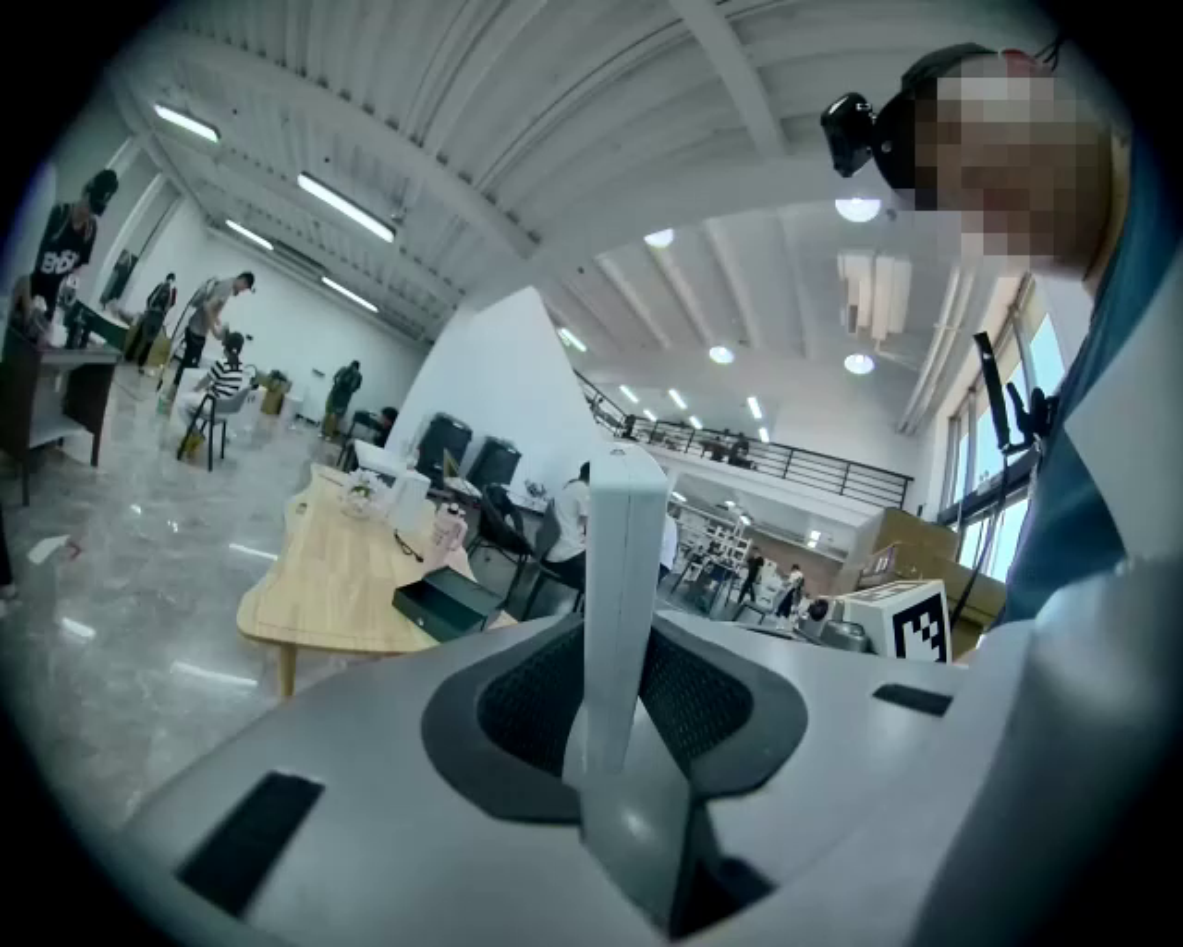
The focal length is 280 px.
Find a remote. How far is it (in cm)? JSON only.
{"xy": [627, 555], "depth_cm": 7.5}
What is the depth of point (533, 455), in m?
4.912
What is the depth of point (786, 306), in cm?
459.1
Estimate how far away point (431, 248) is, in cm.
237.0
